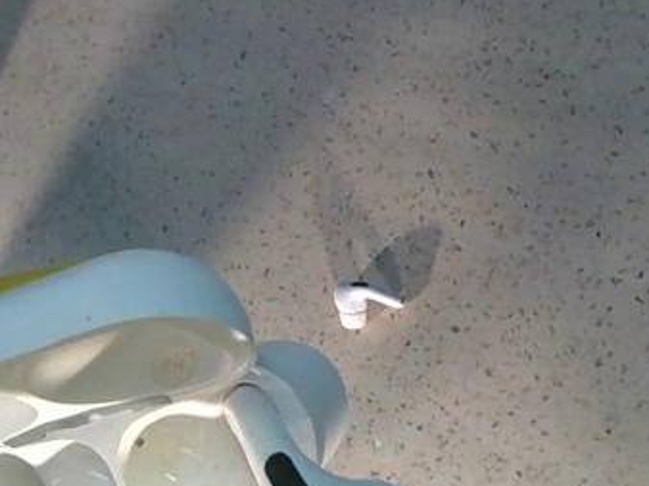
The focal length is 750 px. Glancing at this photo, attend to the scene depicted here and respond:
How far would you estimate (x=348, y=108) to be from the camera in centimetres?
38.4

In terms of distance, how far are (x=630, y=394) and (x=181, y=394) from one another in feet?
0.808

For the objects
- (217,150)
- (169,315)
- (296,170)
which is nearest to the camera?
(169,315)

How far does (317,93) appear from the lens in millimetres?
395

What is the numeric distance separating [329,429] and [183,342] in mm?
28

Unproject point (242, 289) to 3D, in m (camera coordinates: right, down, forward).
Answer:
(-0.042, 0.024, 0.390)

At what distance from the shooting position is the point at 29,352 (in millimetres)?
84

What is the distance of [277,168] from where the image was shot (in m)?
0.396

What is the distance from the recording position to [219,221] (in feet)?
1.331

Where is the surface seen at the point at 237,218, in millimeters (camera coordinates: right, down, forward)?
(-46, -13, 401)

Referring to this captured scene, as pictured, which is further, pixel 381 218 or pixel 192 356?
pixel 381 218

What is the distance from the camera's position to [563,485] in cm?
29.8

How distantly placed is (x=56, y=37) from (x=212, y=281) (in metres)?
0.464

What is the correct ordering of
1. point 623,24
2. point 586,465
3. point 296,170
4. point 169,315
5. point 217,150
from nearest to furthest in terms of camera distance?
1. point 169,315
2. point 586,465
3. point 623,24
4. point 296,170
5. point 217,150

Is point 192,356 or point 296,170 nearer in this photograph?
point 192,356

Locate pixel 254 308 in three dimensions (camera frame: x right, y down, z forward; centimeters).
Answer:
(-3.6, 3.4, 38.4)

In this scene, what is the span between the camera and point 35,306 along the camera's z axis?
0.283 feet

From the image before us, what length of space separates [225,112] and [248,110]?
15 mm

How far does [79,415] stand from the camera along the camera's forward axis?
10.0cm

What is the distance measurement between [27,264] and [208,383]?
16.07 inches

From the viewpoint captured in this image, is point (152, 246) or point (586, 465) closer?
point (586, 465)

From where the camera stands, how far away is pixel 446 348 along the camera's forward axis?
333 mm

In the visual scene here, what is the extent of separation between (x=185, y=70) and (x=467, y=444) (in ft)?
0.863
